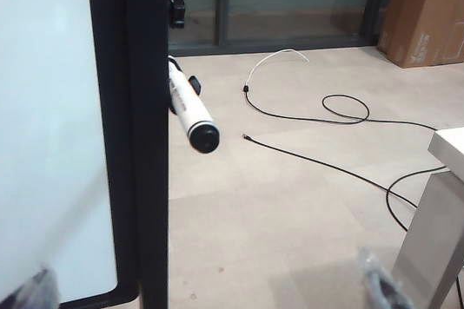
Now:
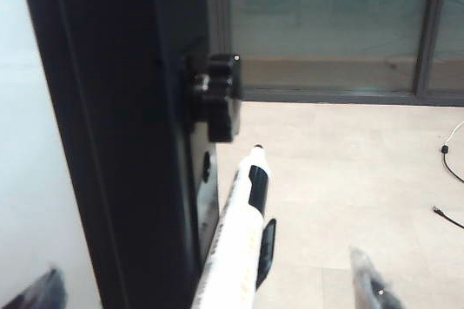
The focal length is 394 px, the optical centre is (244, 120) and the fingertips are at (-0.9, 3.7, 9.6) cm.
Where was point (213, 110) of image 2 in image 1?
[179, 13]
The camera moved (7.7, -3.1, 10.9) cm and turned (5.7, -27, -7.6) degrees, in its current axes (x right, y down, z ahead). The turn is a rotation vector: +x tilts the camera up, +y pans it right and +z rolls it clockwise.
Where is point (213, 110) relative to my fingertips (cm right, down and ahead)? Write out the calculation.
In image 1: (179, 13)
Lens distortion: small
Without the rotation = (179, 13) rotated by (-5.7, 27, 7.6) degrees = (381, 56)
Shift in x = 381 - 213 = 168 px
Pixels from centre = 381 - 244 = 137 px
Depth = (focal length * move right - pixels from centre * move ahead) / shift = (394 * 7.7 - 137 * 10.9) / 168 = (3033.8 - 1493.3) / 168 = 1540.5 / 168 = 9.2 cm
Right of the camera = (x - centre x) * depth / focal length = (213 - 244) * 9.2 / 394 = -0.7 cm
Down from the camera = (y - centre y) * depth / focal length = (110 - 120) * 9.2 / 394 = -0.2 cm
From the fingertips = (right, down, depth) - fingertips = (-0.7, -0.2, 9.2) - (-0.9, 3.7, 9.6) = (0.2, -3.9, -0.4) cm
Between the fingers? no
